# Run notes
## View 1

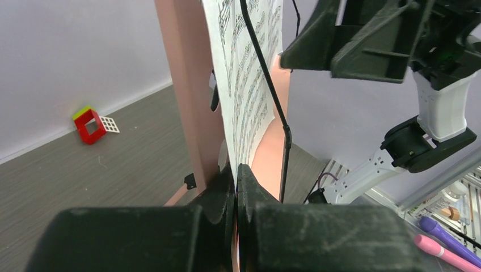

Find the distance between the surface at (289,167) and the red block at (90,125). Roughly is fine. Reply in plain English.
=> The surface at (289,167) and the red block at (90,125) are 27 inches apart.
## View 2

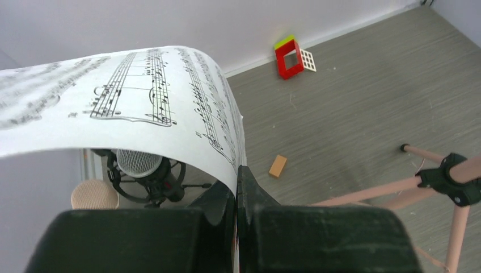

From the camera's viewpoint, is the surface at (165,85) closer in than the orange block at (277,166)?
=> yep
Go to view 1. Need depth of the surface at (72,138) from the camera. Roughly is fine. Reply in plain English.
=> The estimated depth of the surface at (72,138) from the camera is 30 inches.
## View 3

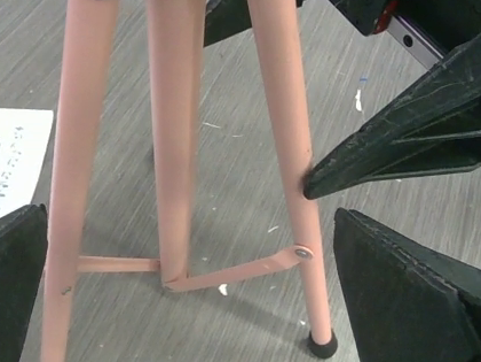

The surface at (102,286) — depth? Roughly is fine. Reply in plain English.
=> The surface at (102,286) sits 14 inches from the camera.
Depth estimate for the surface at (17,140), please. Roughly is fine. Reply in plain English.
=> From the look of it, the surface at (17,140) is 17 inches from the camera.
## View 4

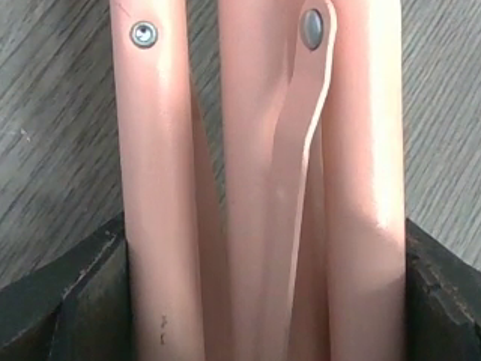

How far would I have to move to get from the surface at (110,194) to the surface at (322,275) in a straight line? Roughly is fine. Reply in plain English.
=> From the surface at (110,194) to the surface at (322,275) it is 2 inches.
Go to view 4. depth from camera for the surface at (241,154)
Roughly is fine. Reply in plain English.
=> The distance between the camera and the surface at (241,154) comes out to 4 inches.
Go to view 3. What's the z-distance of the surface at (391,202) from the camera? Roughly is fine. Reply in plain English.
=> In camera coordinates, the surface at (391,202) has a depth of 17 inches.
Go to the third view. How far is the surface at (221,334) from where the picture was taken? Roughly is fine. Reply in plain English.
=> In camera coordinates, the surface at (221,334) has a depth of 14 inches.
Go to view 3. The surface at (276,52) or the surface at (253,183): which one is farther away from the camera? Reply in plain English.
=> Between the surface at (276,52) and the surface at (253,183), the one lying at greater depth is the surface at (253,183).
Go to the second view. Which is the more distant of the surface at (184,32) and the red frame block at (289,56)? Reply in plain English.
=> Of the pair the surface at (184,32) and the red frame block at (289,56), the one farther out is the red frame block at (289,56).
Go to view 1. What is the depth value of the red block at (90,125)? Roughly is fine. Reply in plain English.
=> From where the picture was taken, the red block at (90,125) is about 30 inches away.
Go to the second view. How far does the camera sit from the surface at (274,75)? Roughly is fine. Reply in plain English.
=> The distance between the lens and the surface at (274,75) is 29 inches.
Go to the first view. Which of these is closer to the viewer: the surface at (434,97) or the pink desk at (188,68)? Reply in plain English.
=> For the surface at (434,97) versus the pink desk at (188,68), closer to the camera is the pink desk at (188,68).
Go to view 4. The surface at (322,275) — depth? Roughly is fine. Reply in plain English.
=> The range from the camera to the surface at (322,275) is 4 inches.
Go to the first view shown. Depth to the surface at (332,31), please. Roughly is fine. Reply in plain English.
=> From the look of it, the surface at (332,31) is 10 inches from the camera.
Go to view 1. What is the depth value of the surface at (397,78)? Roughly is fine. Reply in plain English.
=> The depth at the surface at (397,78) is 9 inches.
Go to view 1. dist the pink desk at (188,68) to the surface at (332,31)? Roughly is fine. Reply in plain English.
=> The surface at (332,31) lies at a distance from the pink desk at (188,68) of about 9 inches.
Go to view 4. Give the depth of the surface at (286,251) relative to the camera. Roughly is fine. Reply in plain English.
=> Relative to the camera, the surface at (286,251) sits at a depth of 4 inches.
